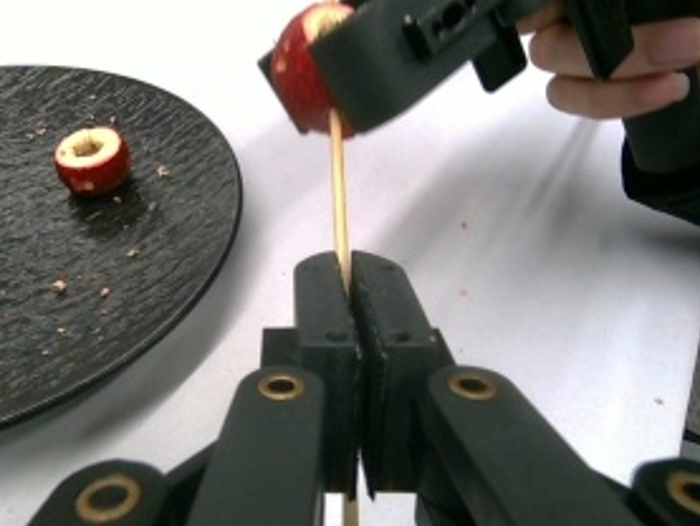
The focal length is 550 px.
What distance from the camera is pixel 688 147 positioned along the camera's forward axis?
0.20 meters

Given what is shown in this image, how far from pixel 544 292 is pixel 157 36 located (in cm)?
28.8

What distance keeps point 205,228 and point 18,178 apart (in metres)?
0.09

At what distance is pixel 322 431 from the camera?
2.49 inches

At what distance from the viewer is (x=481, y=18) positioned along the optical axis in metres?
0.12

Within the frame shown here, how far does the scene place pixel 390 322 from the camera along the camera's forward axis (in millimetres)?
83

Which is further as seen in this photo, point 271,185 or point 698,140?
point 271,185

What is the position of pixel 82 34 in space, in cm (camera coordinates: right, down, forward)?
(-17.5, -15.0, 34.1)

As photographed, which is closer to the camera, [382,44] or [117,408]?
[382,44]

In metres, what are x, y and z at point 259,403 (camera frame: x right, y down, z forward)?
(-0.011, 0.017, 0.067)

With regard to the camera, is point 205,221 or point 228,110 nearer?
point 205,221

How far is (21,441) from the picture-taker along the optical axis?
15.3 cm

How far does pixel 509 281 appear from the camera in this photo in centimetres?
22.7

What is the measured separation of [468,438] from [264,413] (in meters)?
0.02

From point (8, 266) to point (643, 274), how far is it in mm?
249

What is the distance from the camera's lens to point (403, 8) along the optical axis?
11.5 centimetres

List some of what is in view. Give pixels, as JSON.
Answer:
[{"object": "thin wooden skewer", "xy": [334, 178]}]

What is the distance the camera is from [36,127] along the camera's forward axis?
0.796ft
